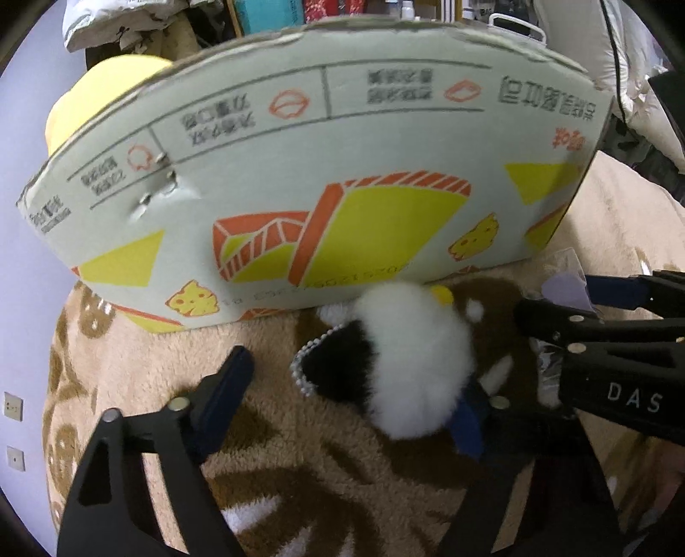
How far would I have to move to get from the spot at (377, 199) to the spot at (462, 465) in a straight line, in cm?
12 cm
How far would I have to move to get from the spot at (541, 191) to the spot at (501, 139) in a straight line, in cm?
4 cm
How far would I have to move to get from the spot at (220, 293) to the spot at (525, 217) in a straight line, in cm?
14 cm
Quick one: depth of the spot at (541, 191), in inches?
3 in
